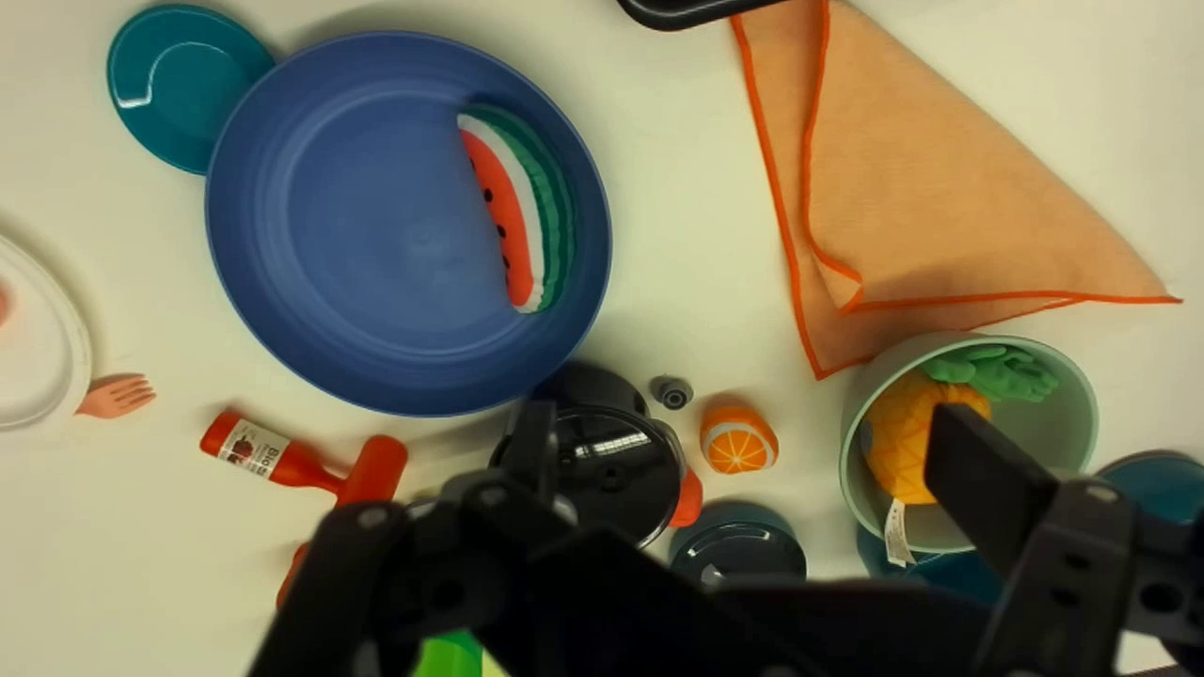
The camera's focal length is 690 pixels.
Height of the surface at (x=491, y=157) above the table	4.3 cm
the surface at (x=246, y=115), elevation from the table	3.3 cm
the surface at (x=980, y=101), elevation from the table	0.0 cm
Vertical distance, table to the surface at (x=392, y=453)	2.1 cm
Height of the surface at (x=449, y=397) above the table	3.0 cm
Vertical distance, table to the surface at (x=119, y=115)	1.7 cm
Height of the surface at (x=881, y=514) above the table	6.8 cm
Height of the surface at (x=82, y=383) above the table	1.6 cm
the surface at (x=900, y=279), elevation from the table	0.0 cm
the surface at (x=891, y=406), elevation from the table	4.7 cm
